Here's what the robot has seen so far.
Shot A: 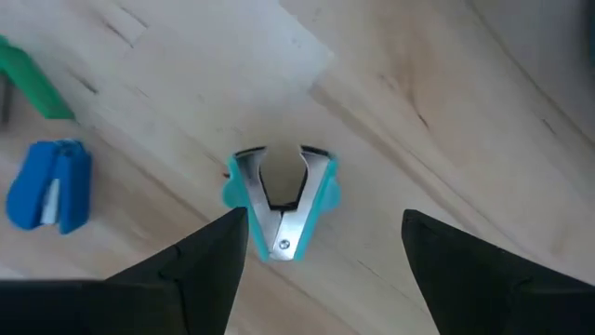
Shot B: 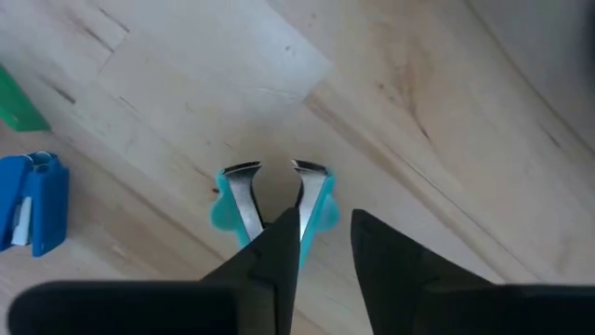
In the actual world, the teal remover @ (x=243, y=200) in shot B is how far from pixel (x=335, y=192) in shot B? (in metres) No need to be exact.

0.04 m.

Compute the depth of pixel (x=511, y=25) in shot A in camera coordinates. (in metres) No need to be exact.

0.14 m.

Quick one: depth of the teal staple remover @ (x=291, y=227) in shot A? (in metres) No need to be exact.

0.13 m.

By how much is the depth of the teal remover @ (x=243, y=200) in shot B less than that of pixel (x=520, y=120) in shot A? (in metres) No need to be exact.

0.03 m.

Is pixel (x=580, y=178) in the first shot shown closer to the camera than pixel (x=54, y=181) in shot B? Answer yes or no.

No.

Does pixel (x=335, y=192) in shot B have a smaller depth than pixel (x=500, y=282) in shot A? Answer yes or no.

No.

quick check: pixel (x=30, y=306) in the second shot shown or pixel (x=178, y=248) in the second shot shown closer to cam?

Pixel (x=30, y=306) in the second shot shown.

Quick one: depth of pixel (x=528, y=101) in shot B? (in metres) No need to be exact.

0.13 m.

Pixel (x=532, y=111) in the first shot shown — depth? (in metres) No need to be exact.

0.14 m.

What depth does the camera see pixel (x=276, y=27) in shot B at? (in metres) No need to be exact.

0.12 m.

